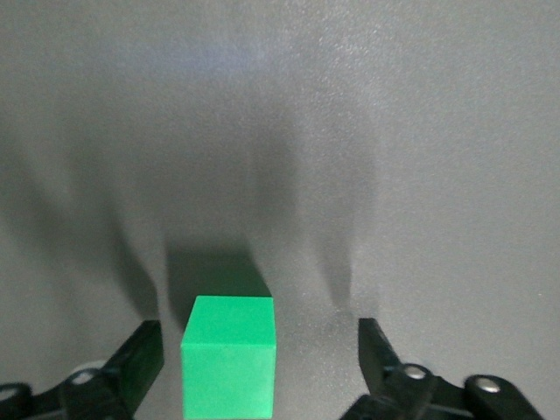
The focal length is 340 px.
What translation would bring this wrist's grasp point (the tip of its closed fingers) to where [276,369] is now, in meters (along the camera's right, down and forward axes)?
(0.008, 0.014, 0.001)

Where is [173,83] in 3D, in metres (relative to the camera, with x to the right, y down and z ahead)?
(-0.041, -0.048, 0.126)

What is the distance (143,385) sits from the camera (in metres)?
0.132

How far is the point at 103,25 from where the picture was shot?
119 mm

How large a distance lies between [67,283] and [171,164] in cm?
7.1

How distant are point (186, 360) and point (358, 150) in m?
0.103

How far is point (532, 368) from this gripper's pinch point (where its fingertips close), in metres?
0.141

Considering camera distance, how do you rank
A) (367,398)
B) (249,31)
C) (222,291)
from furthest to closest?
(222,291) > (249,31) > (367,398)

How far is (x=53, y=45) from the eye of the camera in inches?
4.70

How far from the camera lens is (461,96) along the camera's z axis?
0.133m

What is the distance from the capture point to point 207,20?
0.120m

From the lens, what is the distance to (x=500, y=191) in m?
0.146

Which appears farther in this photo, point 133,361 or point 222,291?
point 222,291

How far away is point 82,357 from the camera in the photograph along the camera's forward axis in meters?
0.156

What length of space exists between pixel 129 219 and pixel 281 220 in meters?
0.063

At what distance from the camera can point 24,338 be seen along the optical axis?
152mm

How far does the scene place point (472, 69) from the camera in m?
0.130

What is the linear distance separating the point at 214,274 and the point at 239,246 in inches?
0.68

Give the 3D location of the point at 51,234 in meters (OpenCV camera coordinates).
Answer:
(-0.096, 0.009, 0.139)

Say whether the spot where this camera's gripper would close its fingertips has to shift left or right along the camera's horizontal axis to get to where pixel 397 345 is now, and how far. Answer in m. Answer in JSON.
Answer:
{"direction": "right", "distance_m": 0.067}

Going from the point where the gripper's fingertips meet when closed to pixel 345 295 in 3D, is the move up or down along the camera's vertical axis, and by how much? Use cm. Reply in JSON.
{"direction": "up", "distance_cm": 2.5}

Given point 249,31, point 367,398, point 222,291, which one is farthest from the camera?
point 222,291

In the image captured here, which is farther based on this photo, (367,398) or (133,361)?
(133,361)

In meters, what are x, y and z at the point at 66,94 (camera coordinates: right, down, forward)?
(-0.080, -0.044, 0.124)

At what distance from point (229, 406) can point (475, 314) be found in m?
0.121

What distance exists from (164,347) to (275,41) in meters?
0.141

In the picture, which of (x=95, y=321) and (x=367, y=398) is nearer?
(x=367, y=398)
